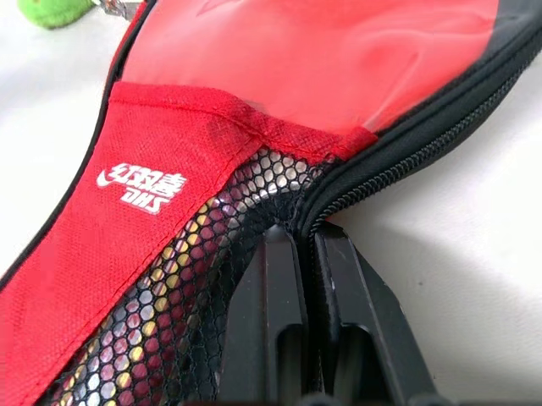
(1) What's the distance to the white logo at (139, 188) from the camera position in cm?
Solution: 11.0 cm.
(2) How far away from the viewer does point (265, 176) sit in cm?
Solution: 9.8 cm.
(3) How distant is the white logo at (139, 188) from point (274, 105) in cm?
Solution: 5.2 cm.
